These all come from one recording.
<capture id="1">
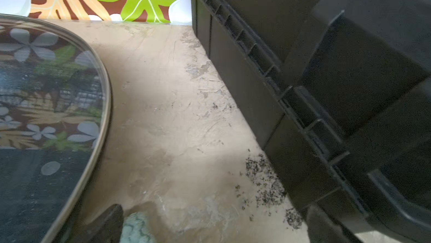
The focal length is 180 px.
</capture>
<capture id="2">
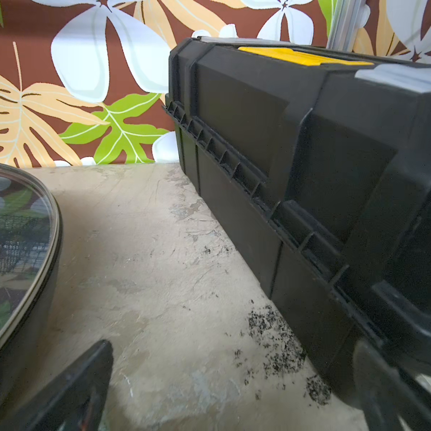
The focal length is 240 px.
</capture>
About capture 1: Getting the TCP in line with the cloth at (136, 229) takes 6.7 centimetres to the left and 7.0 centimetres down.
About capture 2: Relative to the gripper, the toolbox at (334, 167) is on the right.
